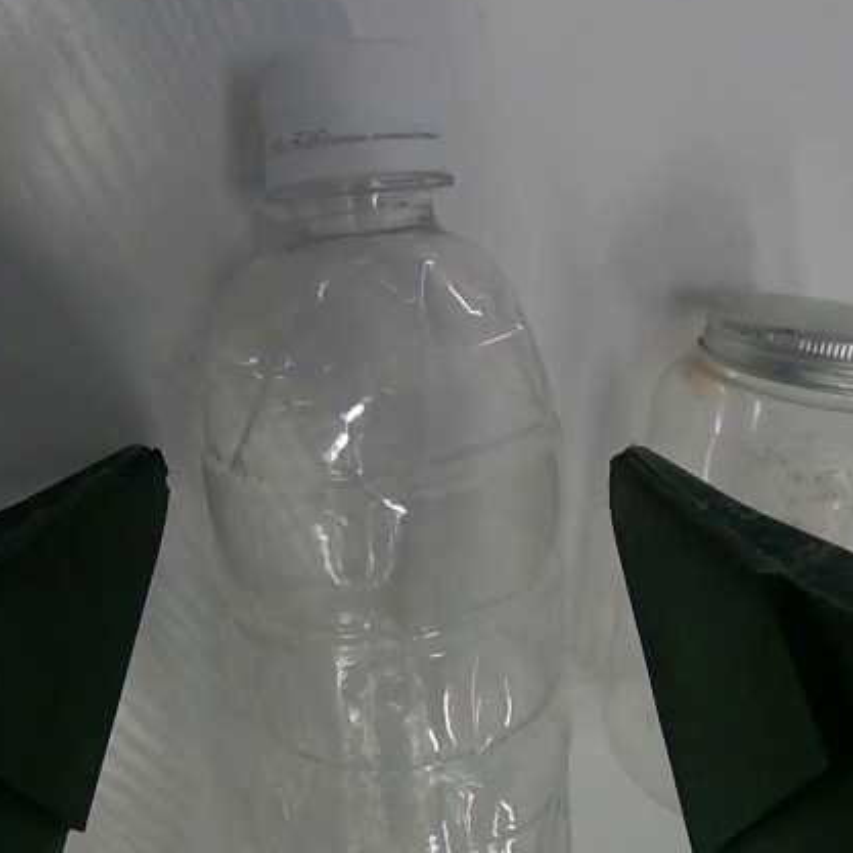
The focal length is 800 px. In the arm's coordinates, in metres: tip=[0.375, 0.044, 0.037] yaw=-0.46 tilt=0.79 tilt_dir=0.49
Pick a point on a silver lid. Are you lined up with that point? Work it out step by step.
Silver lid: at (827, 344)
Where the gripper would land if it went straight down: (387, 460)
Gap right in the picture ≈ 0.095 m
Gap up in the picture ≈ 0.015 m
Picture right, in the arm's axes = (cos(yaw), sin(yaw)) = (cos(-0.46), sin(-0.46)) = (0.896, -0.444)
Picture up, in the arm's axes = (-sin(yaw), cos(yaw)) = (0.444, 0.896)
Move = gap right × picture right + gap up × picture up = 0.095 × (0.896, -0.444) + 0.015 × (0.444, 0.896) = (0.092, -0.029) m
Goal = tip + move = (0.375, 0.044) + (0.092, -0.029) = (0.467, 0.015) m
Length of the move = √(0.092² + (-0.029)²) = 0.096 m
Lined up (within 0.02 m)? 0.096 ≥ 0.02, so no
